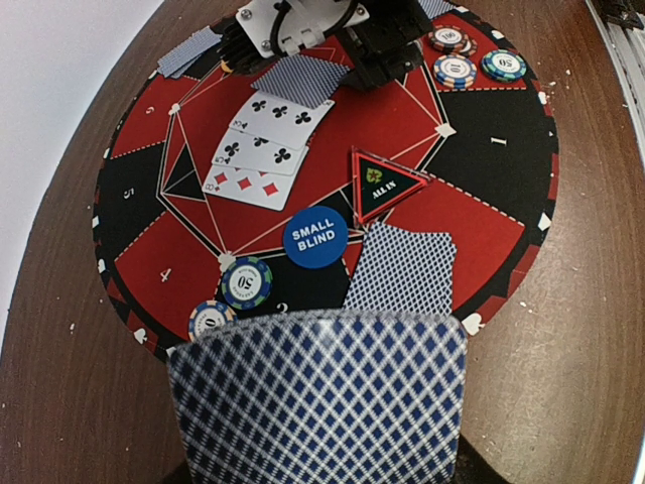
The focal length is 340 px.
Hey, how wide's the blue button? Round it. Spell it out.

five centimetres

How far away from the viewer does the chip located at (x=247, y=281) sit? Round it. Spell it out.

twenty-four centimetres

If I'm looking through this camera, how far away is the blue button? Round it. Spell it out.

twenty-five centimetres

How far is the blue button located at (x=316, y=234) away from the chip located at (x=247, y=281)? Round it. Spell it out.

six centimetres

